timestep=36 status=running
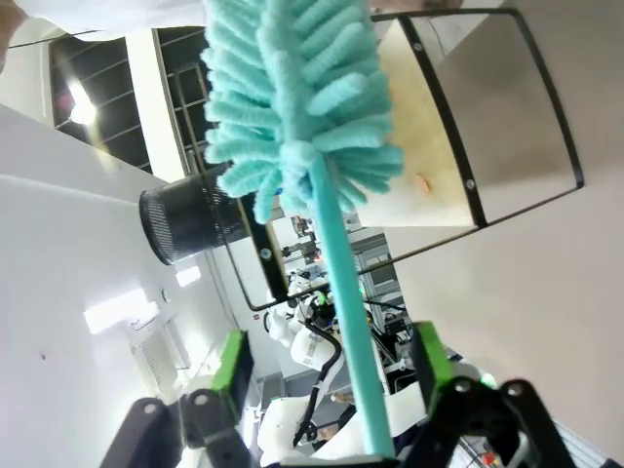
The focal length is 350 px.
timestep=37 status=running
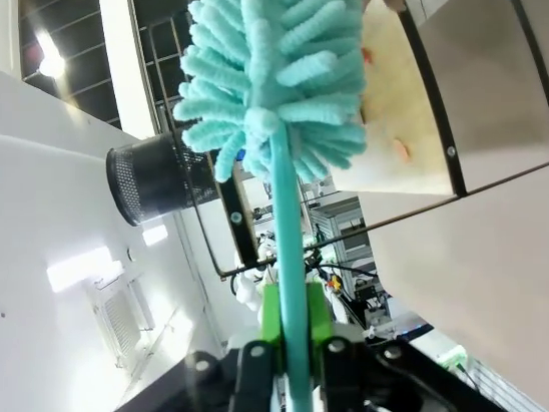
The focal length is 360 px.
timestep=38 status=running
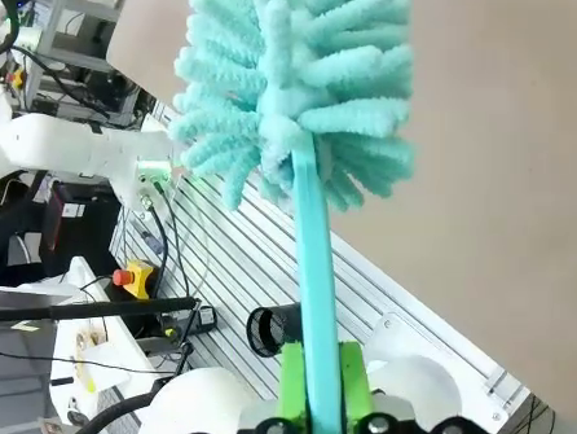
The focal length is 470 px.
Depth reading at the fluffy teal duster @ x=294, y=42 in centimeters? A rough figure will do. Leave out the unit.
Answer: 14
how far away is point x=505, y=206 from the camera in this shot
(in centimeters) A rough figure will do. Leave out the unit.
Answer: 43
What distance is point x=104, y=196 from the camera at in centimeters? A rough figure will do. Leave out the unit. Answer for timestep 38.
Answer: 243
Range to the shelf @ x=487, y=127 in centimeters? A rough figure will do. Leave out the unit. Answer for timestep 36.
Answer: 43
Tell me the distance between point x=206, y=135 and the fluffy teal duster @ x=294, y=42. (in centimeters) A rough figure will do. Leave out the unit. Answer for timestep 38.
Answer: 5
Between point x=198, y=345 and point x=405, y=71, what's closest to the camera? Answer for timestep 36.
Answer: point x=405, y=71
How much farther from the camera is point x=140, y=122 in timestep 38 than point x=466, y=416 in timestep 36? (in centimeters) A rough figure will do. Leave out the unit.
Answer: 254
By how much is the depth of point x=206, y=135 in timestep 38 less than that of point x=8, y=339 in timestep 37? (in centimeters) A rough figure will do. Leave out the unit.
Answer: 129
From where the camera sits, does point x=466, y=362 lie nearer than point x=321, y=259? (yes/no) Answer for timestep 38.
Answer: no
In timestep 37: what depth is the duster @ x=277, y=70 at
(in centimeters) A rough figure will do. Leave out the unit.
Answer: 14
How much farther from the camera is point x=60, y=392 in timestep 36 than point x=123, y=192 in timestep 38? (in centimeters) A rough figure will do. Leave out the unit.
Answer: 43
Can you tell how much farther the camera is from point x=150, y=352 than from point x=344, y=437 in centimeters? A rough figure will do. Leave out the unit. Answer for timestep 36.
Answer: 188
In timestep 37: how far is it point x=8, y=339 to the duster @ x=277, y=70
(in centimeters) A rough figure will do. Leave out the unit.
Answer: 207
